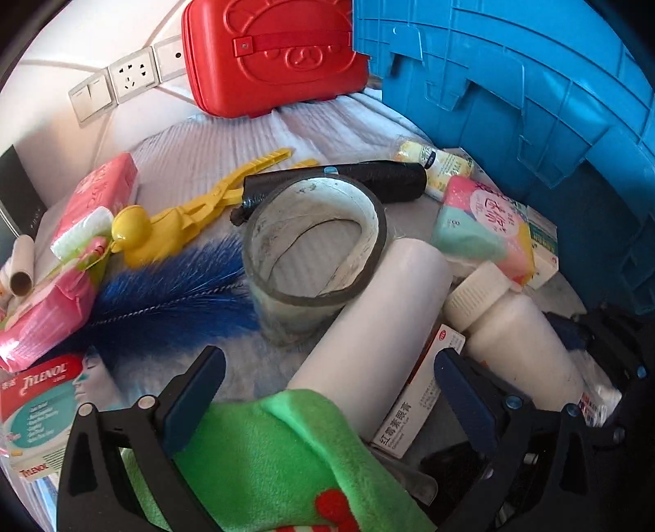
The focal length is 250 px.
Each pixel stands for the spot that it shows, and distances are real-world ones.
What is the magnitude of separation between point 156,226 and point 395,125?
301 mm

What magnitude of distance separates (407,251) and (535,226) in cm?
14.1

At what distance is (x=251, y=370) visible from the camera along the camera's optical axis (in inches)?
5.18

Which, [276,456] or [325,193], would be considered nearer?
[276,456]

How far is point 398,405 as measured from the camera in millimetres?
101

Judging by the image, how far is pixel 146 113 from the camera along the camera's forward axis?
0.29m

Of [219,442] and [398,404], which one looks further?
[398,404]

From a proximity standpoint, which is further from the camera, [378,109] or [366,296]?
[378,109]

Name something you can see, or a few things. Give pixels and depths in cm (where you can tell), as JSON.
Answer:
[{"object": "red case", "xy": [270, 53]}, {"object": "blue bristle brush", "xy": [172, 303], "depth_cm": 13.3}, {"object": "Tylenol box", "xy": [41, 409]}, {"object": "black roll", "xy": [369, 180]}, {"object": "white tube", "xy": [377, 327], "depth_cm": 10.3}, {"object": "folded green cloth", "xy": [270, 458], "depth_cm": 7.2}]

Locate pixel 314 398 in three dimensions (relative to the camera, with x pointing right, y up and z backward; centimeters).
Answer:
(-0.4, -4.5, -8.5)

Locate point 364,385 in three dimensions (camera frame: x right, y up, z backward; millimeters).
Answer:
(15, -43, -92)

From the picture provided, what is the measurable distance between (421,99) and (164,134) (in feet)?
1.34

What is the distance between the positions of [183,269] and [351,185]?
11.8 centimetres

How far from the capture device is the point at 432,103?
0.709ft

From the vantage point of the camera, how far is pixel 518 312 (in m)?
0.10

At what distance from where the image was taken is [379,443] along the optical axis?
0.09 metres

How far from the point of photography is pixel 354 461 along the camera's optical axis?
2.58 inches

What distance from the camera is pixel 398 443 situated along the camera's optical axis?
0.09 metres
